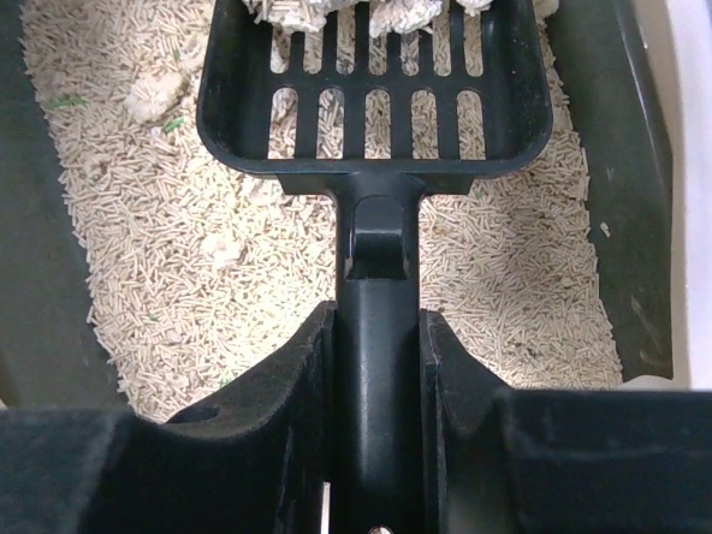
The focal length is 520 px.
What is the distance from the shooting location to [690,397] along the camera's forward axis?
33 millimetres

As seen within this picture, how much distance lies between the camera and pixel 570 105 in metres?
0.227

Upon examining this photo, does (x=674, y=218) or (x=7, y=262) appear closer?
(x=674, y=218)

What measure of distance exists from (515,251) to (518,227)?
11 millimetres

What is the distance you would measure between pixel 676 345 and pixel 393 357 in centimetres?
11.7

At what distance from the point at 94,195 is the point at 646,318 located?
0.246 meters

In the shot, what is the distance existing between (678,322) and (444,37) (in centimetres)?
12.9

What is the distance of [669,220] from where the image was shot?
17.2cm

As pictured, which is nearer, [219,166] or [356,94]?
[356,94]

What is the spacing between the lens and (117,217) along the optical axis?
0.793 feet

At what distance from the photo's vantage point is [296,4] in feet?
0.559

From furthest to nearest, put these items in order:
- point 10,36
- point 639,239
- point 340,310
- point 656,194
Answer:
point 10,36
point 639,239
point 656,194
point 340,310

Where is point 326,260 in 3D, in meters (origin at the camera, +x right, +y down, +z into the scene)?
(-0.013, -0.003, 0.241)

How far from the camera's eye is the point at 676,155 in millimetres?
150

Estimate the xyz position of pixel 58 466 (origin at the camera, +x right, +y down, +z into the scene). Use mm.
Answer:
(-19, 13, 36)

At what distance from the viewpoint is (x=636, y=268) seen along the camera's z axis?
0.210 m

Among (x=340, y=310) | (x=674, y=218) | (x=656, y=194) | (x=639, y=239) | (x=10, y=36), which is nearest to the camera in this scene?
(x=340, y=310)

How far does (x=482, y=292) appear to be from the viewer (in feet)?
0.789

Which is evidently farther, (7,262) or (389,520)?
(7,262)

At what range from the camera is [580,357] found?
9.63 inches

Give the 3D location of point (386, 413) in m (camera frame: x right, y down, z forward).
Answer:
(0.007, 0.033, 0.118)

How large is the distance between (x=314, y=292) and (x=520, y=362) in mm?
103
